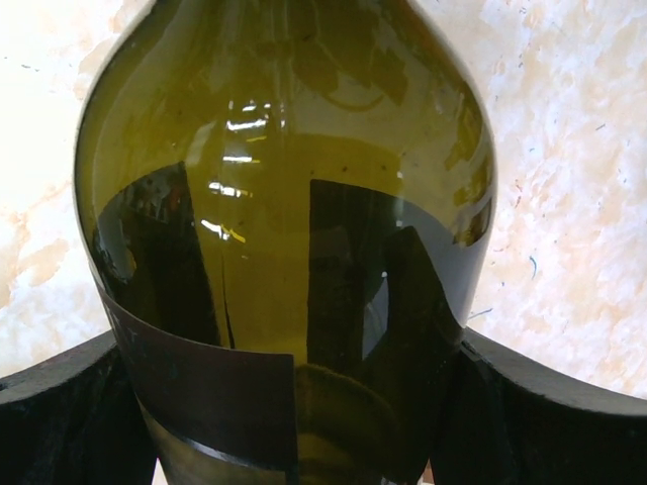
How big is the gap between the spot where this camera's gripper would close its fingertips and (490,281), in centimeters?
21.9

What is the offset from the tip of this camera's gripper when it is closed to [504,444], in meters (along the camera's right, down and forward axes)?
(0.041, 0.015, -0.070)

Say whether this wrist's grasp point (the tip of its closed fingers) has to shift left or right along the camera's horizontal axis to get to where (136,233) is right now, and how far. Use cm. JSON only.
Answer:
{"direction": "left", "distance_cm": 2.1}

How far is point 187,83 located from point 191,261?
0.090 feet

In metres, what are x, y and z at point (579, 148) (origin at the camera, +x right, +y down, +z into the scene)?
(0.172, -0.064, 0.299)

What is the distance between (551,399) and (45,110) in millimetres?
215

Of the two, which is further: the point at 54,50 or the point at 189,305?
the point at 54,50

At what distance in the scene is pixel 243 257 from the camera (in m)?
0.066

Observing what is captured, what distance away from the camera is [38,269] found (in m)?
0.214

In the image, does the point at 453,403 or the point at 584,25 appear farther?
the point at 584,25

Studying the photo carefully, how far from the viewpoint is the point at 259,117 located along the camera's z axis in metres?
0.065

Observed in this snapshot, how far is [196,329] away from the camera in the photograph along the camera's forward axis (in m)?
0.070

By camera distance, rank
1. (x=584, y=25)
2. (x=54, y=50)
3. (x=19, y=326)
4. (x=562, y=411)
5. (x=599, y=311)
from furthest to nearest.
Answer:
(x=599, y=311) > (x=584, y=25) > (x=19, y=326) > (x=54, y=50) > (x=562, y=411)

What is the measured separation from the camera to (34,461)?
6.2cm

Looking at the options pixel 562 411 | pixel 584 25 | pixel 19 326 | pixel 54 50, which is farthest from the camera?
pixel 584 25

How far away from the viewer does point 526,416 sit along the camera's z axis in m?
0.071

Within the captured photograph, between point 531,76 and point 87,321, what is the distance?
0.956ft

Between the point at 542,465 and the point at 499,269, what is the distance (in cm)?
27.3

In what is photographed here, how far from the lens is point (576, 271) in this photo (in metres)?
0.351

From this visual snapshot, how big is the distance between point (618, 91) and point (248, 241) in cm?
31.8

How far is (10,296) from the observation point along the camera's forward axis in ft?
0.705

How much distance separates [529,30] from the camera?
250 mm

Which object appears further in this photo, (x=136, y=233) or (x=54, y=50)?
(x=54, y=50)

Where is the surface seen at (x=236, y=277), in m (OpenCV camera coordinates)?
(-0.014, 0.005, 0.067)

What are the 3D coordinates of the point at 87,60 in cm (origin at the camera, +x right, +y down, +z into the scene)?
(-10.3, -7.9, 18.6)

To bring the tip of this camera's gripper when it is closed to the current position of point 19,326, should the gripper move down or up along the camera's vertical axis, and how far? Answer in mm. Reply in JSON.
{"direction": "down", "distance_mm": 23}
